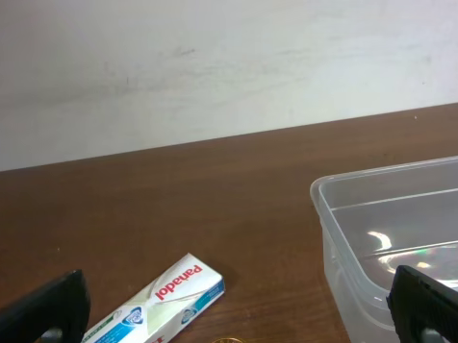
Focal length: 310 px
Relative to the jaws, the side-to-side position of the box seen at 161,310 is 3 in left.
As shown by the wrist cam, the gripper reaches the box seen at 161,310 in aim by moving down.
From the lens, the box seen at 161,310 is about 10 in away.
